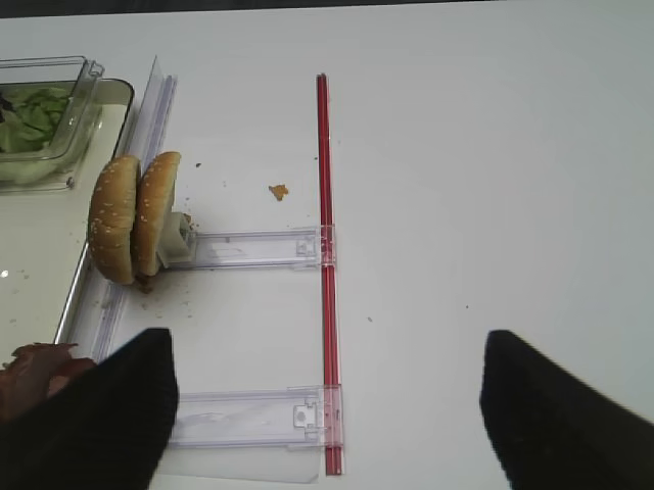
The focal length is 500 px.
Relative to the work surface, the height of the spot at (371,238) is 0.0 cm.
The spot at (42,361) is 7.3 cm above the work surface.
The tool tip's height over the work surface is 22.3 cm.
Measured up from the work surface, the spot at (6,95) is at 2.2 cm.
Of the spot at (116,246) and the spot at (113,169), the spot at (113,169) is higher.
